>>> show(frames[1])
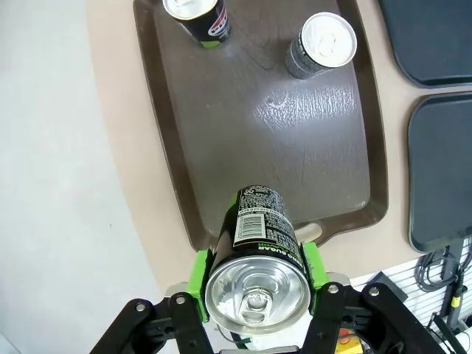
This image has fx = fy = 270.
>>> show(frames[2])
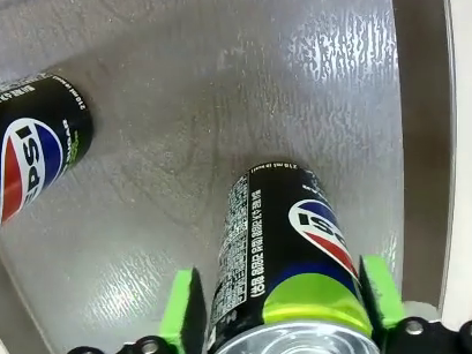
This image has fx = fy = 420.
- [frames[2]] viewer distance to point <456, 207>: 22 cm
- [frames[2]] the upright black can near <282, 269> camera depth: 12 cm
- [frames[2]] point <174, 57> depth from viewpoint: 19 cm
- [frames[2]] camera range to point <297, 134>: 20 cm
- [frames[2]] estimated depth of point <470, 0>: 17 cm
